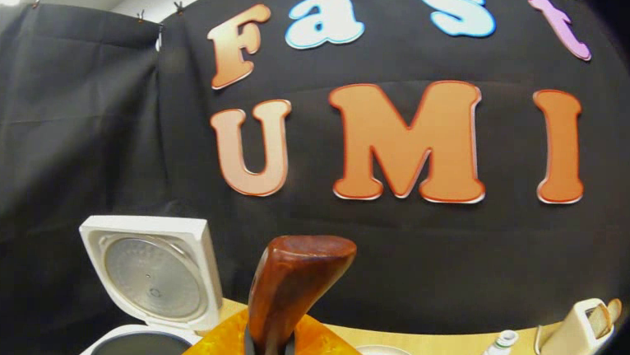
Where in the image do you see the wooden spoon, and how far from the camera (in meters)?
(287, 301), 0.081 meters

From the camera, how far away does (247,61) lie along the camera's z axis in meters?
0.800

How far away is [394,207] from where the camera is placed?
0.635 meters

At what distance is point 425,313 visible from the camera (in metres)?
0.598

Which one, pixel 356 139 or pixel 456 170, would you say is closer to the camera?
pixel 456 170

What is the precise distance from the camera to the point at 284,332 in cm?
9.0

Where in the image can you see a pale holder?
[576, 342]

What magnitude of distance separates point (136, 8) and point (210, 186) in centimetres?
118.9

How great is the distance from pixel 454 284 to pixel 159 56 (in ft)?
5.012

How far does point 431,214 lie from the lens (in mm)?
595

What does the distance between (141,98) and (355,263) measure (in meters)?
1.101

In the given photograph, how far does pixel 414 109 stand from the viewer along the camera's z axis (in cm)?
59.4

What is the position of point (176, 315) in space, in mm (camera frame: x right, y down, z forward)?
(-225, 269, 348)

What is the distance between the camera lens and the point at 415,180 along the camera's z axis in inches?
23.90

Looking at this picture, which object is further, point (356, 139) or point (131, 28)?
point (131, 28)

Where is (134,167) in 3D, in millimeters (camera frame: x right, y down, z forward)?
(-702, -54, 869)

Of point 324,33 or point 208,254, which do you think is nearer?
point 208,254

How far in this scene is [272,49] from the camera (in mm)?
755

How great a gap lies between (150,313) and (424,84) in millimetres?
809
